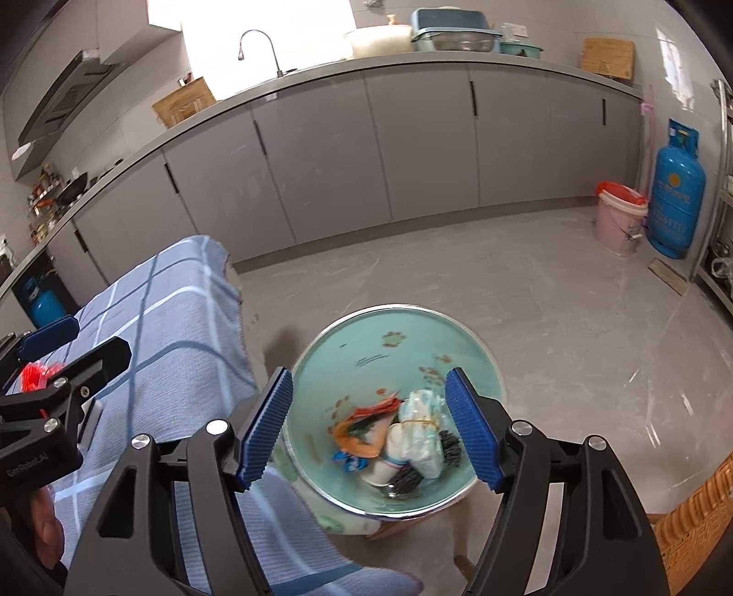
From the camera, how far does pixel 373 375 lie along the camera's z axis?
38.9cm

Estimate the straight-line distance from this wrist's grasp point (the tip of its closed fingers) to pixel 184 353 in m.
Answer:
0.17

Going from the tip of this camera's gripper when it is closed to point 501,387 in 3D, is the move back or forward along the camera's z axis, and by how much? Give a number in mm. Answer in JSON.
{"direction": "forward", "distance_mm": 100}

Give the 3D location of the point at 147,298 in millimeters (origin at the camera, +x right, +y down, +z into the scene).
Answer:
(-295, -4, 296)

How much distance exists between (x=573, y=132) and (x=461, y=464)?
1.46 meters

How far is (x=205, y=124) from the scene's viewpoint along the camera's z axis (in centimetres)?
79.1

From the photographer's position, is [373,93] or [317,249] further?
[317,249]

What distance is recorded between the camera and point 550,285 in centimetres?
84.4

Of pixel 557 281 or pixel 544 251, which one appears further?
pixel 544 251

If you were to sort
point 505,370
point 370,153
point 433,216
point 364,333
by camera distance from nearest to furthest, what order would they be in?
1. point 364,333
2. point 505,370
3. point 370,153
4. point 433,216

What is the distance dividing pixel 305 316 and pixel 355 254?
14.51 inches

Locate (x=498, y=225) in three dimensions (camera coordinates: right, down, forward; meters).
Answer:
(0.600, -0.349, 1.161)

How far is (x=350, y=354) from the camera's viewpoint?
0.35 metres

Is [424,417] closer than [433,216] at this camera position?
Yes

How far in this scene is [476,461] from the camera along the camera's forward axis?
76 mm

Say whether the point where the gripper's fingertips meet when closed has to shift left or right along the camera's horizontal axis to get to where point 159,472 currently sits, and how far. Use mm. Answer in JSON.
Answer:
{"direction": "left", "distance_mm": 58}

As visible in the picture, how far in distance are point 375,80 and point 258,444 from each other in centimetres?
109.6

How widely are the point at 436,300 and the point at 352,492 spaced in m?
0.73

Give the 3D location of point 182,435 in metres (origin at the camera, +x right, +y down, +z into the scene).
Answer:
(-0.121, 0.087, 0.140)

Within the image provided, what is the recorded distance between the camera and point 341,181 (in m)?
1.04

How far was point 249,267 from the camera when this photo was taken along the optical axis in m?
1.26

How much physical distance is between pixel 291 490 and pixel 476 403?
18.9 centimetres

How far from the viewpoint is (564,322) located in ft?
2.37

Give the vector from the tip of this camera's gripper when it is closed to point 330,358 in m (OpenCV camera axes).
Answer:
(-0.044, 0.030, 0.196)

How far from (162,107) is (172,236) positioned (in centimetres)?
80.0

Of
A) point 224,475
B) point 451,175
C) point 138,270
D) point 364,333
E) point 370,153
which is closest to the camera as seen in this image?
point 224,475

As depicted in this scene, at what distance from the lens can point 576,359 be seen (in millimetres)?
621
